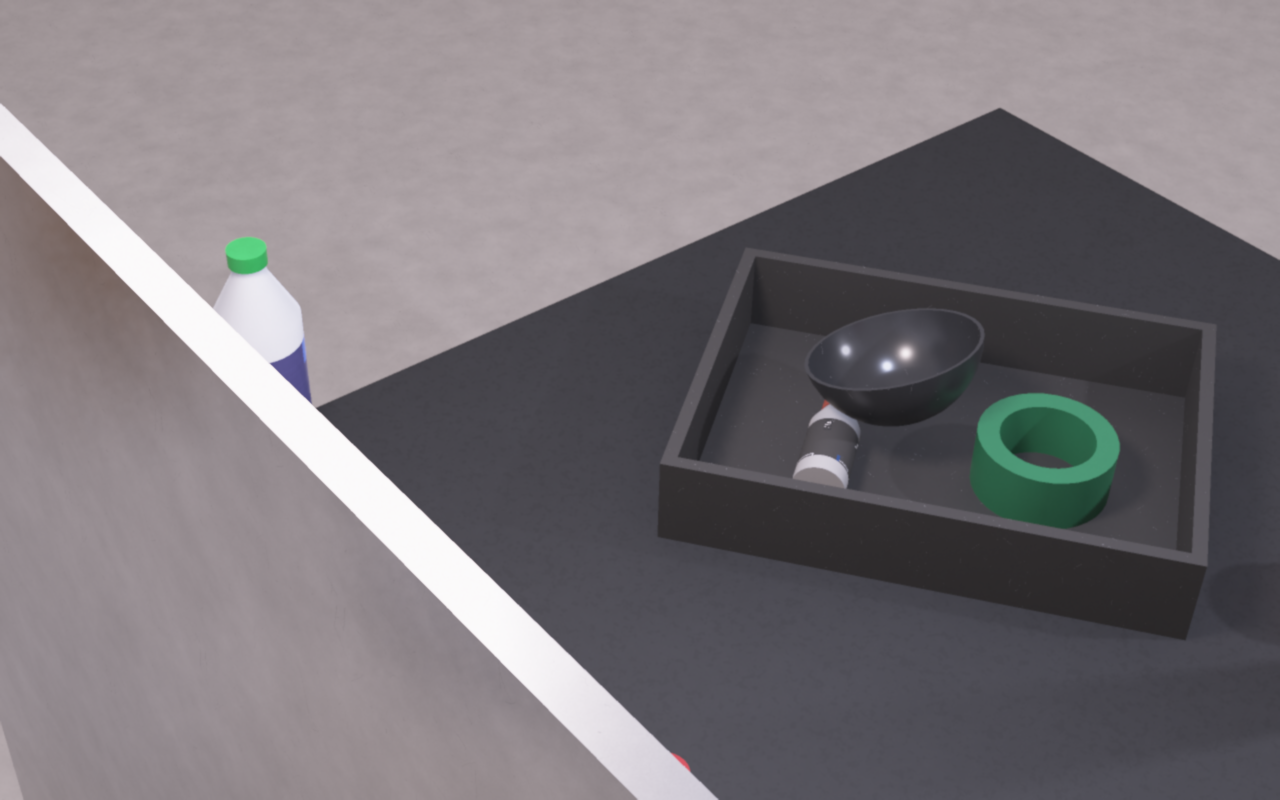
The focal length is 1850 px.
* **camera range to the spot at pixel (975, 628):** 1.36 m
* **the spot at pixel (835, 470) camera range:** 1.43 m
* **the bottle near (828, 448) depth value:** 1.45 m
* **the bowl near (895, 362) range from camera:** 1.53 m
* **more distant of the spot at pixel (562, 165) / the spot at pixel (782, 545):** the spot at pixel (562, 165)
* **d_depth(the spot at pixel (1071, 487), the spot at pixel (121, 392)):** 0.55 m
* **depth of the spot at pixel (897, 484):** 1.48 m
